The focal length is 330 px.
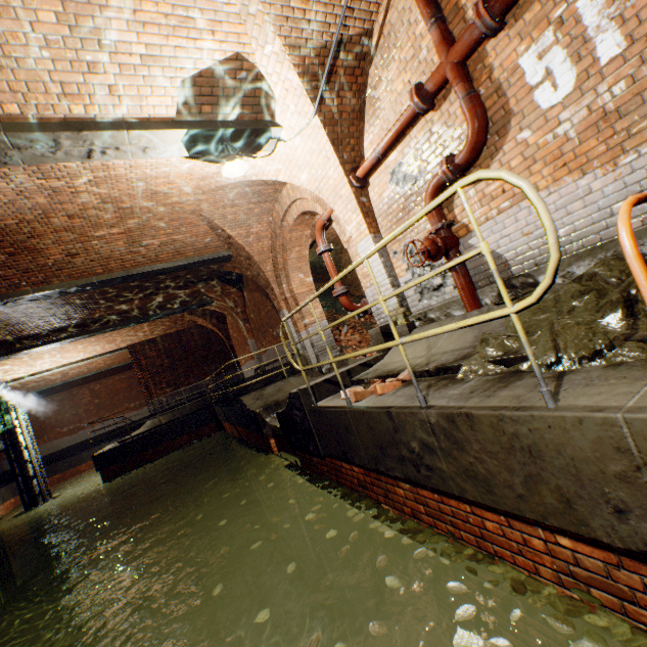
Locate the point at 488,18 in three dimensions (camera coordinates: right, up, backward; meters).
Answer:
(1.60, 2.97, -3.20)

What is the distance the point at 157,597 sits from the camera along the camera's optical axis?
36.5ft

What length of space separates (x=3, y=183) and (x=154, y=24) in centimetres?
328

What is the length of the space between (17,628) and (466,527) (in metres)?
18.0

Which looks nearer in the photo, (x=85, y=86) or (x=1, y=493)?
(x=85, y=86)

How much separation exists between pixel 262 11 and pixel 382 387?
4.60 metres

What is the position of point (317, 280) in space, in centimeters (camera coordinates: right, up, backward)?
(-31, 212, -1620)

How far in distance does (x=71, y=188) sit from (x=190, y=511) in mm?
13917

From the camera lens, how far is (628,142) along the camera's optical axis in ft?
9.22

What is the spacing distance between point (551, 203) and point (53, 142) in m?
5.83

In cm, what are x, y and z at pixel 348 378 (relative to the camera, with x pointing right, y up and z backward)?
(38, -87, -513)

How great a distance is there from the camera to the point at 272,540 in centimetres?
1054

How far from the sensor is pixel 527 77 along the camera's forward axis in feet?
10.7

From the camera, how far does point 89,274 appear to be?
802 centimetres

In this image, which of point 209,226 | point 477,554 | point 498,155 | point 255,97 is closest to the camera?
point 477,554

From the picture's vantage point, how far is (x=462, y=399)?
2.43m

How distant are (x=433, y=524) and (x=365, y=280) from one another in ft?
14.0

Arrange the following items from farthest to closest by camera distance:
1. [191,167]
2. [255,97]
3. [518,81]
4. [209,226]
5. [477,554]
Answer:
[209,226], [191,167], [255,97], [518,81], [477,554]

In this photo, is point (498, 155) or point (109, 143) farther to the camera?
point (109, 143)

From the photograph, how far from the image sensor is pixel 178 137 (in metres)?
4.71

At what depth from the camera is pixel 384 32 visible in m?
4.49

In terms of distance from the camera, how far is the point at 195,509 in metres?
14.5

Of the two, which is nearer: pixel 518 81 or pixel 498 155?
pixel 518 81
